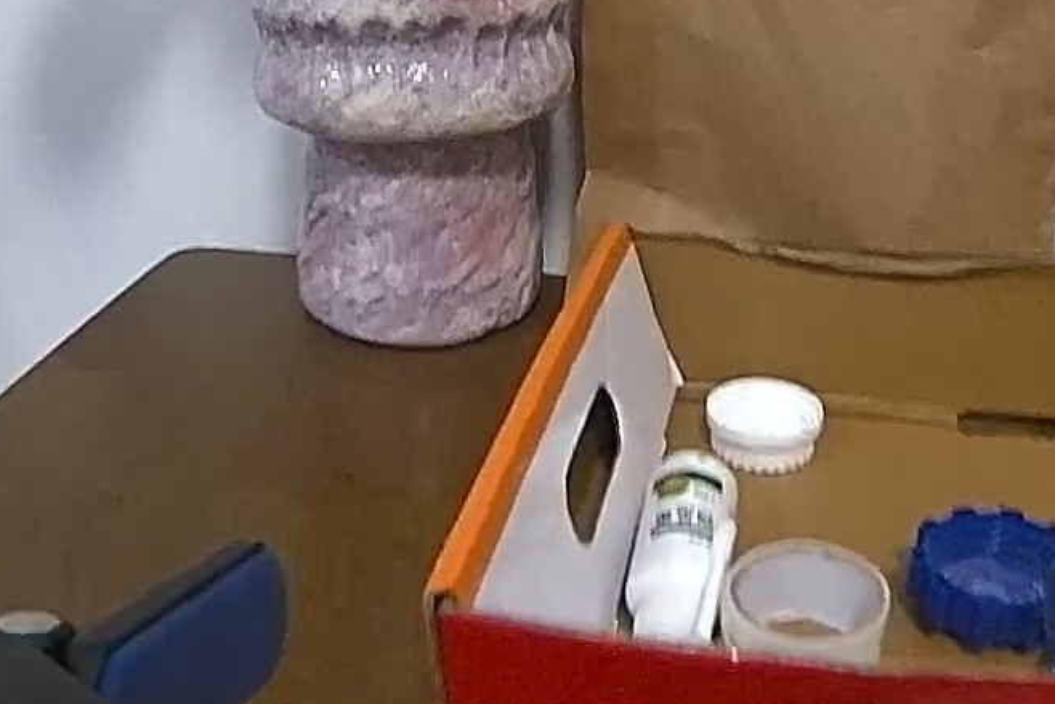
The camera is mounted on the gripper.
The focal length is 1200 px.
[request] Imagine showing someone this image flipped left-to-right; which object would they see farther right, the pink vase or the blue cap at (x=985, y=571)?
[reply] the pink vase
[request] Placing cropped thumbnails of the pink vase and the small white bottle at (x=682, y=536) side by side in their original left-to-right order, which would be at the right end, the small white bottle at (x=682, y=536) or the pink vase?
[reply] the small white bottle
[request] To separate the white cap at (x=767, y=422) from the blue cap at (x=985, y=571) by inserting the gripper between them, on which side of the white cap at (x=767, y=422) does it enter in the image, left or right?
[reply] right
[request] Which side of the frame, right or left, is free of the white cap at (x=767, y=422)?
[reply] left
